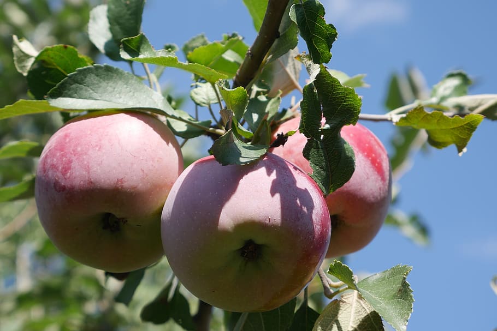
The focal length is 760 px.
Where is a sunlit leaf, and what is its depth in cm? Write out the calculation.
Position in the image: (443, 127)
Opposite edges: (401, 119), (473, 132)
Size in the image = √((473 − 401)² + (132 − 119)²) = 73 px
True size ≈ 3.9 cm
Distance from the camera = focal length × true size ÷ size in the image = 760 × 3.9 ÷ 73 = 40.6 cm
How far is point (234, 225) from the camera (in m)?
0.34
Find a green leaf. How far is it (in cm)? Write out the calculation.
Position in the image: (329, 136)
Opposite edges: (322, 65), (331, 191)
Size in the image = √((331 − 322)² + (191 − 65)²) = 126 px
True size ≈ 6.0 cm
Distance from the camera = focal length × true size ÷ size in the image = 760 × 6.0 ÷ 126 = 36.2 cm
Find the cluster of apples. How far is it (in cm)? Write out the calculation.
Position in the image: (204, 209)
Opposite edges: (35, 187), (376, 228)
Size in the image = √((376 − 35)² + (228 − 187)²) = 343 px
True size ≈ 16.4 cm
Distance from the camera = focal length × true size ÷ size in the image = 760 × 16.4 ÷ 343 = 36.3 cm
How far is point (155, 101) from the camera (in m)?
0.39
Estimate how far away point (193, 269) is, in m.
0.34
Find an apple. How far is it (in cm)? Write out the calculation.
Position in the image: (244, 232)
Opposite edges: (161, 230), (328, 235)
Size in the image = √((328 − 161)² + (235 − 230)²) = 167 px
True size ≈ 7.6 cm
Distance from the camera = focal length × true size ÷ size in the image = 760 × 7.6 ÷ 167 = 34.6 cm
